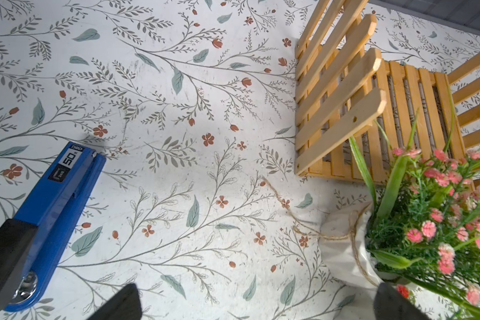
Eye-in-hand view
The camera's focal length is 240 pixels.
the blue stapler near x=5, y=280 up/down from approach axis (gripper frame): Down: 7.4 centimetres
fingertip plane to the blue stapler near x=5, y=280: 6.3 centimetres
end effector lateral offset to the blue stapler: Left: 19.4 centimetres
